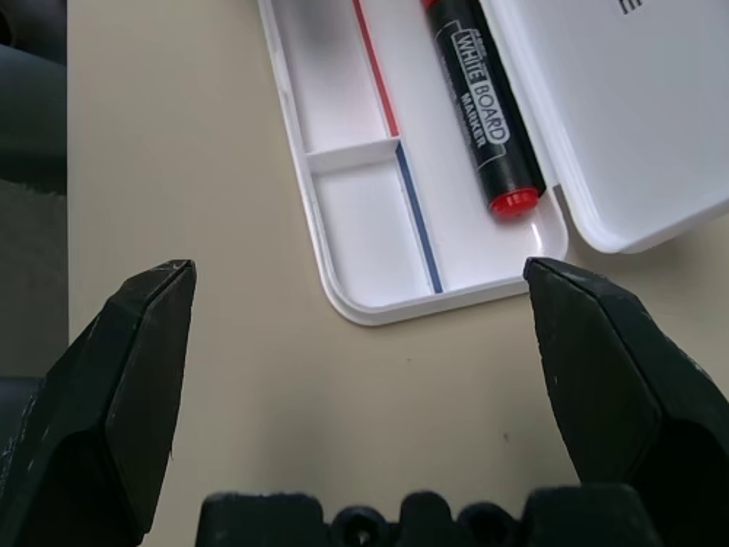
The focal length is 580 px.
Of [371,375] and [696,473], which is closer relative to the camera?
[696,473]

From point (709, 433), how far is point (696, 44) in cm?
12.9

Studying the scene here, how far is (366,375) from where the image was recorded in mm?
199

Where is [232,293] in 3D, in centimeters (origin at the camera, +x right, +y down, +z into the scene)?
(-4.7, 0.7, 20.2)

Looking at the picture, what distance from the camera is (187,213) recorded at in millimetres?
209

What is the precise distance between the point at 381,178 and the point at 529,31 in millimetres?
80

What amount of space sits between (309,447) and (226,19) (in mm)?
174

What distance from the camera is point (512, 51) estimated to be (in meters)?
0.22

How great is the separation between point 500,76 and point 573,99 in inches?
1.16

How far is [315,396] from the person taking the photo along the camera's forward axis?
195 millimetres

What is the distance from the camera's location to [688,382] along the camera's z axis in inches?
3.35

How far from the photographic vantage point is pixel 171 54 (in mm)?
227

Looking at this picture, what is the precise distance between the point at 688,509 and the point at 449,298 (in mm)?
123

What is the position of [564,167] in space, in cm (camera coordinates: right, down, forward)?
(7.1, -3.8, 20.8)

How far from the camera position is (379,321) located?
0.20 metres

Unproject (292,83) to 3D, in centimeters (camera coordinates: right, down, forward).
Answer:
(-2.9, -7.5, 22.3)

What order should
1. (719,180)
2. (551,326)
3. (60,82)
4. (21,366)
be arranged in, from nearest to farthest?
(551,326) → (719,180) → (60,82) → (21,366)

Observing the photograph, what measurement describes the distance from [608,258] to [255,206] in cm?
13.3

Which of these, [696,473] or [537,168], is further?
[537,168]

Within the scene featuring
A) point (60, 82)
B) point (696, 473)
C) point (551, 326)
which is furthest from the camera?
point (60, 82)

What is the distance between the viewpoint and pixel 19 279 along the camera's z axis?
0.91 m

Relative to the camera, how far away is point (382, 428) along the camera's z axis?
0.639 feet

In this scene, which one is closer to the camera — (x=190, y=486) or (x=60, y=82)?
(x=190, y=486)
